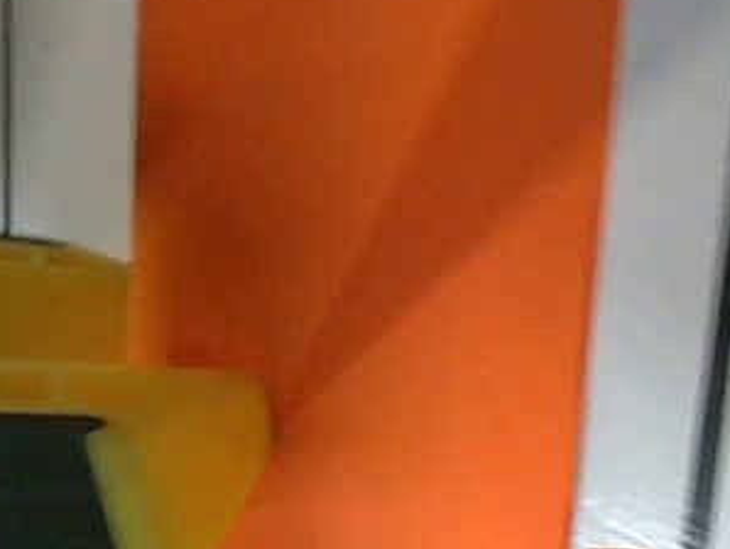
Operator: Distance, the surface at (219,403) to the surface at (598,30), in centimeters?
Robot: 8.1
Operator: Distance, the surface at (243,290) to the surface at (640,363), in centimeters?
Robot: 7.6
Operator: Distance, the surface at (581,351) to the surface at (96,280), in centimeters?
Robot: 10.4
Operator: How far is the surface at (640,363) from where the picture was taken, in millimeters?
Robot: 130
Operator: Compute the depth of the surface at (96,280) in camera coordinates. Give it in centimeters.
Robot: 19.8
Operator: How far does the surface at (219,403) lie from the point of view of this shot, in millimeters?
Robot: 157
